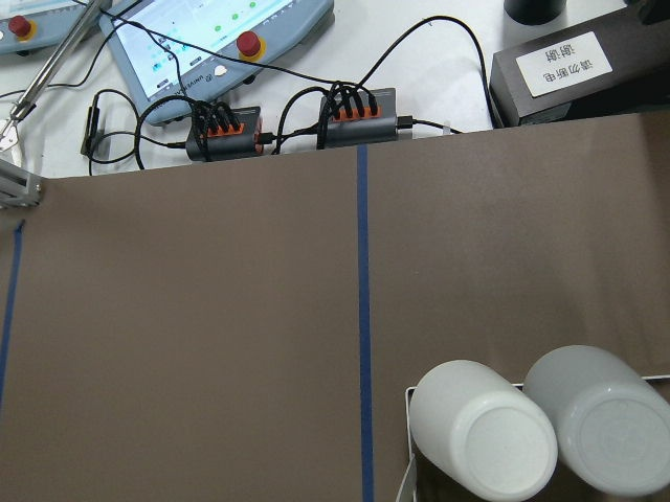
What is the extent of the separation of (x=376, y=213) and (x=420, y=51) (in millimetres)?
265

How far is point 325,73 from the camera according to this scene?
2.064 ft

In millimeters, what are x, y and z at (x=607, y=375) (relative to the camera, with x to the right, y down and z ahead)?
(146, 68, 261)

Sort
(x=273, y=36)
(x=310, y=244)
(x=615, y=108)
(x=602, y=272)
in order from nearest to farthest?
(x=602, y=272) < (x=310, y=244) < (x=615, y=108) < (x=273, y=36)

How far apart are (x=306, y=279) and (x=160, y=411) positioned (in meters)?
0.190

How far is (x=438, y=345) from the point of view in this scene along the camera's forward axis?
42.3cm

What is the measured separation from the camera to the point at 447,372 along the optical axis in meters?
0.316

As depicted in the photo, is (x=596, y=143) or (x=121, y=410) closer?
(x=596, y=143)

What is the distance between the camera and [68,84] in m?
0.723

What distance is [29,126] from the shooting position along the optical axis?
0.715 metres

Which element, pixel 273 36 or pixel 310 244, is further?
pixel 273 36

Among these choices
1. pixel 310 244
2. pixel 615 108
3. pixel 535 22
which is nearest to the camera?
pixel 310 244

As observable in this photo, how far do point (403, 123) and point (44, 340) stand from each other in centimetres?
46.3

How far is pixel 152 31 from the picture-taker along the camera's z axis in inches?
26.56

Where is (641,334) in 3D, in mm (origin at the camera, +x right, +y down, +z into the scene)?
(246, 69, 390)

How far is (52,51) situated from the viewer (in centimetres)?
74.9

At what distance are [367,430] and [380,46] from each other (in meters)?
0.464

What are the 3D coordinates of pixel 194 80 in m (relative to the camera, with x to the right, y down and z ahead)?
(-0.187, -0.223, 0.637)

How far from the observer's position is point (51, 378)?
0.503m

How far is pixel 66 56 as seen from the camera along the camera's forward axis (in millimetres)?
701

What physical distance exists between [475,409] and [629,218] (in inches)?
10.17

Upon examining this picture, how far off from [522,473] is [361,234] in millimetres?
258

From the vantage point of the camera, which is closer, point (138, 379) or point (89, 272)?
point (138, 379)
